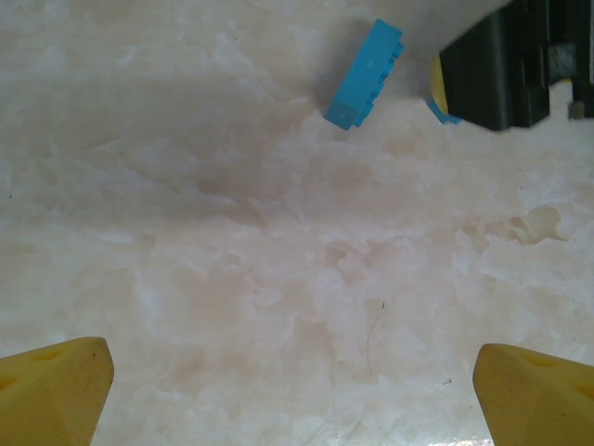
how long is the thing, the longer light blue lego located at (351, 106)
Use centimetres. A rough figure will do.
around 7 centimetres
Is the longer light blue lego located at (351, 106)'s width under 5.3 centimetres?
yes
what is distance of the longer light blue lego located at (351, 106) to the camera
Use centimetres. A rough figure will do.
around 22 centimetres
